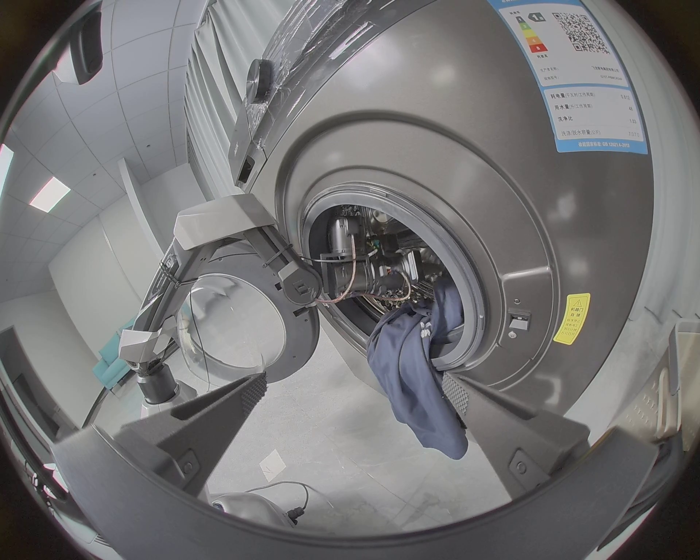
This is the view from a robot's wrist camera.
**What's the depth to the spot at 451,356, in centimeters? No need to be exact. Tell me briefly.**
23 cm.

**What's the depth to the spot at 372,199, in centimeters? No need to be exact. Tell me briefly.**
18 cm.

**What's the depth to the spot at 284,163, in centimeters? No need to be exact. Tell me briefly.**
23 cm.

